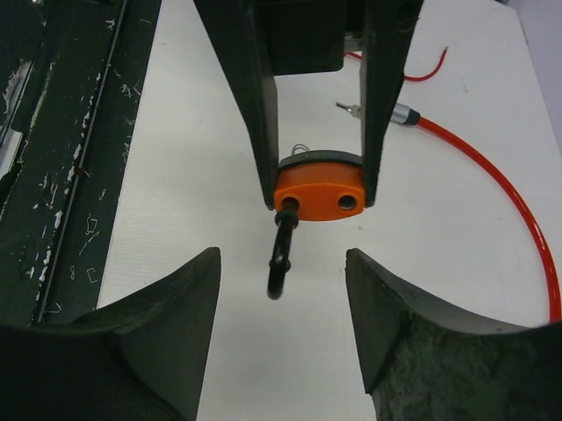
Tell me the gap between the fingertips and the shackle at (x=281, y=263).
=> Something like 0.7 inches.
